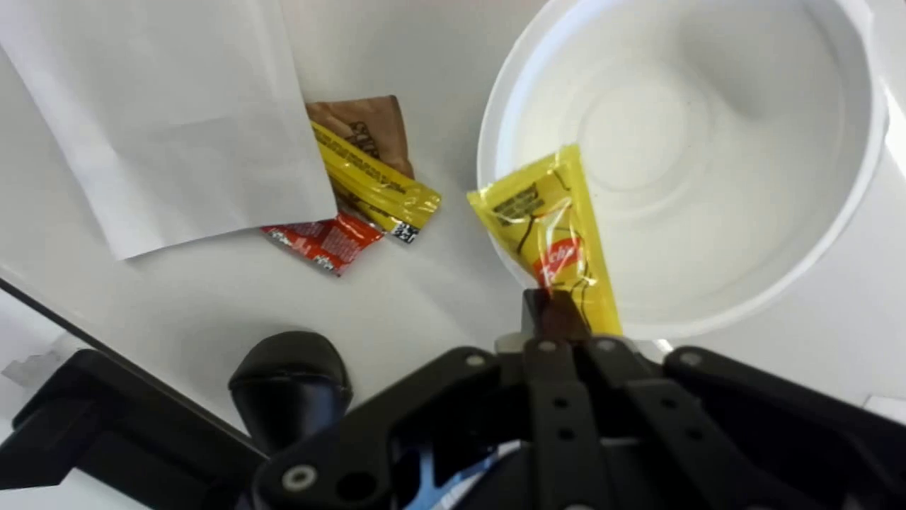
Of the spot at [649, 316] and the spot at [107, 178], the spot at [107, 178] is lower.
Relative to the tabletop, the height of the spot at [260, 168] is 0.02 m.
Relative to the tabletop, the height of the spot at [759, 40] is 0.00 m.
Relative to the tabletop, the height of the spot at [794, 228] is 0.03 m.
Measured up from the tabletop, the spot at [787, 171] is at 0.02 m.
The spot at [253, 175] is 0.02 m above the tabletop.
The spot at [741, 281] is 0.03 m above the tabletop.
